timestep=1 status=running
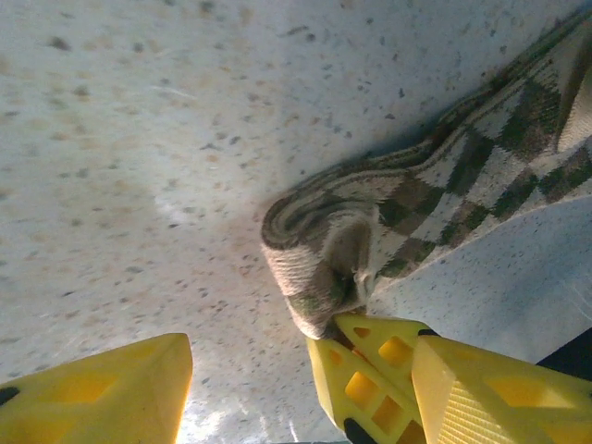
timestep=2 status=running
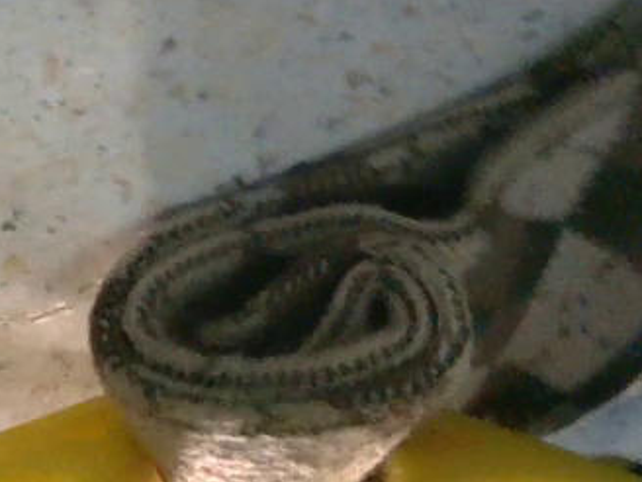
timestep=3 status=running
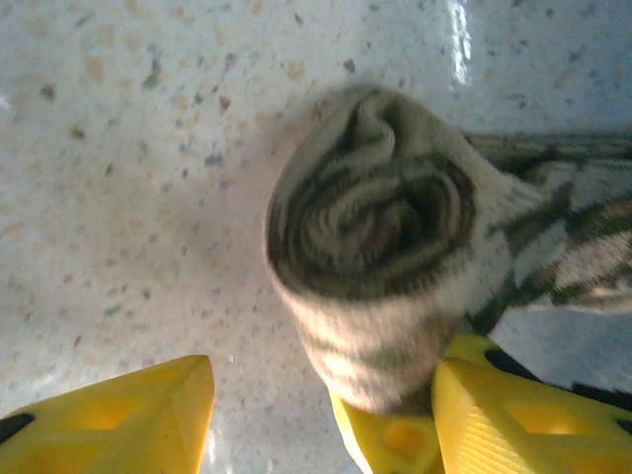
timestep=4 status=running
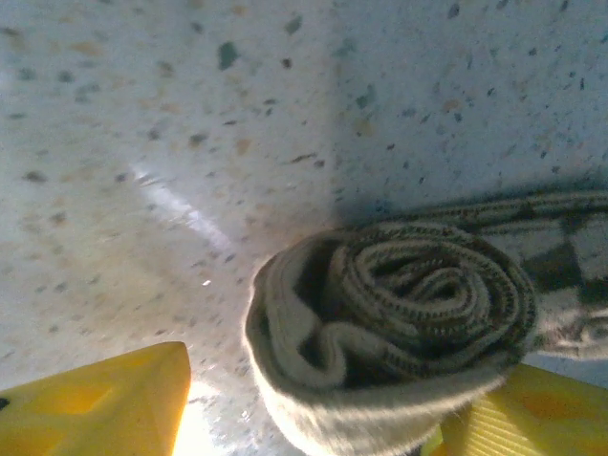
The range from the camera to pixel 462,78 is 74 mm.
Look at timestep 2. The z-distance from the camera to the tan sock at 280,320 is 81 mm.
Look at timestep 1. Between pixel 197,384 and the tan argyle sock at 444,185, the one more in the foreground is the tan argyle sock at 444,185.
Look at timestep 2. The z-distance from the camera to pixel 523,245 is 98 mm.
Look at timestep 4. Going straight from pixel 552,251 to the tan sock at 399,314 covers 62 mm.
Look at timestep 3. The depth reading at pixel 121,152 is 76 mm.
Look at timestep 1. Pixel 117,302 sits 117 mm from the camera.
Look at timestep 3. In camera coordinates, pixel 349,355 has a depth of 87 mm.
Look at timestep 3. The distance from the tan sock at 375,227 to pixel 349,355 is 30 mm.
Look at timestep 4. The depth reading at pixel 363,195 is 88 mm.
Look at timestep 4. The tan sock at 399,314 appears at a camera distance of 72 mm.
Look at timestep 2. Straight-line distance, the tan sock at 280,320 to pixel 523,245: 35 mm.
